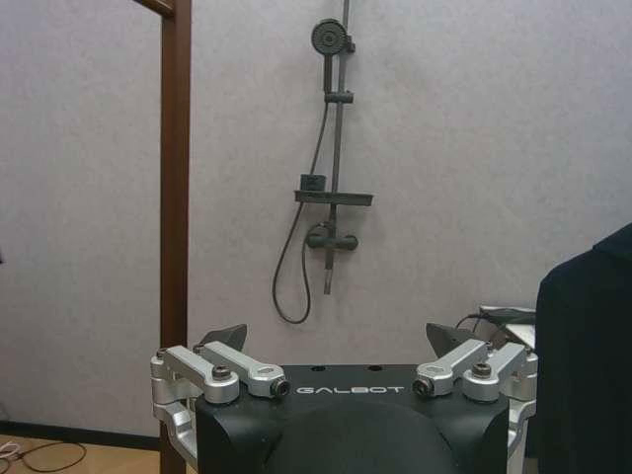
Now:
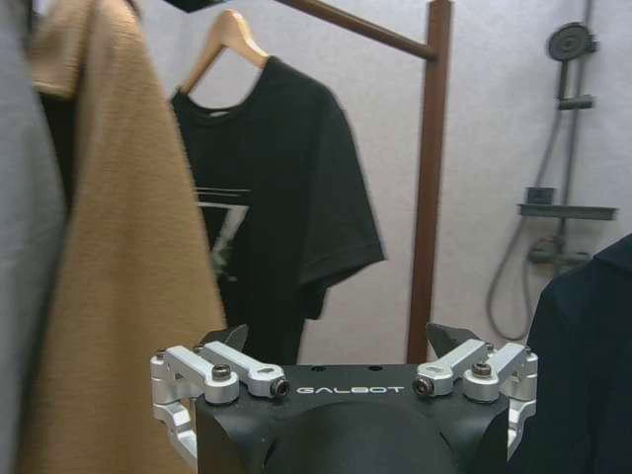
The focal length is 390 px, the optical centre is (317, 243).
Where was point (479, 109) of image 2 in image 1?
[257, 94]
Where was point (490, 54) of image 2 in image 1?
[266, 40]
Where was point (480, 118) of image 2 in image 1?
[259, 103]
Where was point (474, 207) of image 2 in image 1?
[256, 194]
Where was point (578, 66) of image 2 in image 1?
[339, 63]
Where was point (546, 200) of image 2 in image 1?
[319, 187]
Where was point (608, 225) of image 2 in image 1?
[369, 210]
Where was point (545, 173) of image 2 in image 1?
[317, 161]
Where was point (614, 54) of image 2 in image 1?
[367, 56]
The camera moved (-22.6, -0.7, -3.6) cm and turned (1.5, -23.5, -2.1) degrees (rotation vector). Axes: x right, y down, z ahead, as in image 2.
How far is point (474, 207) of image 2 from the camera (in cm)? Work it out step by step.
In image 1: (256, 194)
Lens distortion: small
Without the rotation = (256, 194) rotated by (-1.5, 23.5, 2.1) degrees = (420, 204)
Parallax in x = 420 - 474 = -54 px
Pixels from centre = 420 - 317 = 103 px
Depth = (focal length · move right - pixels from centre · move ahead) / parallax = (390 · (-22.6) - 103 · (-3.6)) / (-54) = (-8814 - (-370.8)) / (-54) = -8443.2 / (-54) = 156.4 cm
